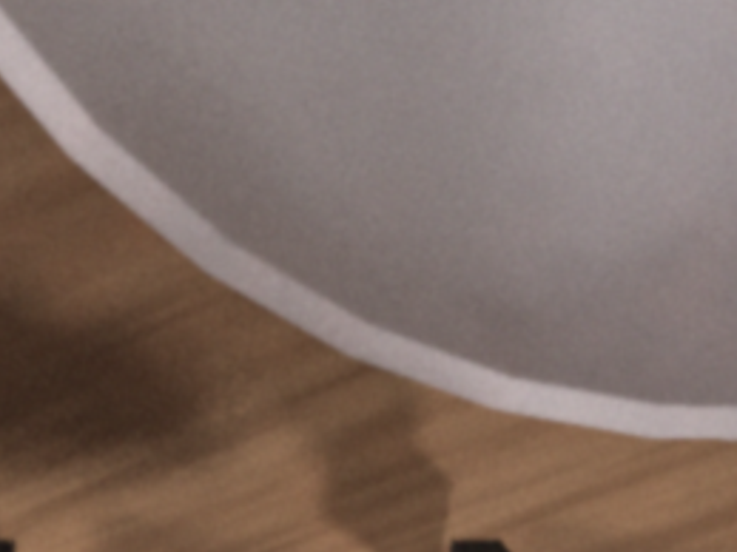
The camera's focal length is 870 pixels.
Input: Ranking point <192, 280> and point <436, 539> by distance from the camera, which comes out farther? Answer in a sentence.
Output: Measured from the camera, the farther of point <192, 280> and point <436, 539> is point <436, 539>.
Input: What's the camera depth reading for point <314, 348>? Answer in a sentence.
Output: Point <314, 348> sits 13.2 centimeters from the camera.
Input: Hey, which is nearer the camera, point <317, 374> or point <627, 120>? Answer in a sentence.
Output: From the camera's viewpoint, the closer of point <317, 374> and point <627, 120> is point <627, 120>.
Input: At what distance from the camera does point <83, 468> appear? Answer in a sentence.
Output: Measured from the camera, point <83, 468> is 13.1 centimeters away.
